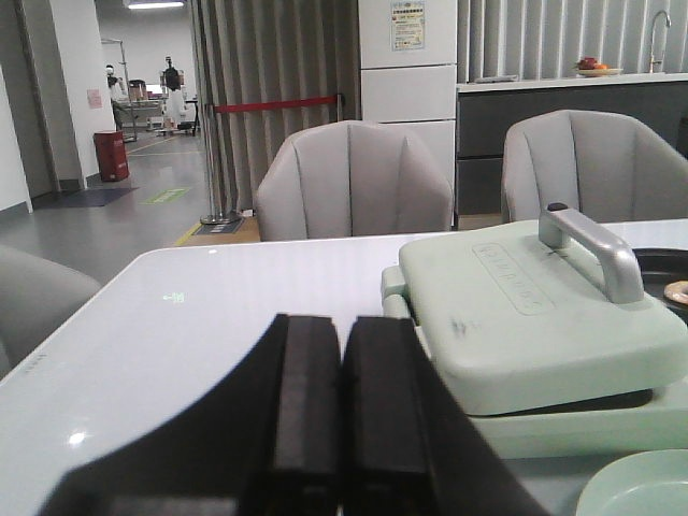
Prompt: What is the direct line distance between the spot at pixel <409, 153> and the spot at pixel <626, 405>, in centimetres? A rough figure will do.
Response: 104 cm.

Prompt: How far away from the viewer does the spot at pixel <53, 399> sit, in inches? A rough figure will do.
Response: 20 in.

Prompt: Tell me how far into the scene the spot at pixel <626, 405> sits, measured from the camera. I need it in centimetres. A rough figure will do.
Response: 34 cm.

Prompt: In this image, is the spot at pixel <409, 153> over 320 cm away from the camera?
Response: Nope.

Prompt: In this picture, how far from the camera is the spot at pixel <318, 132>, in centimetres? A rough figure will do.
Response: 136 cm.

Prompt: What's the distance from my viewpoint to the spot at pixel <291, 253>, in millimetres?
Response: 880 mm.

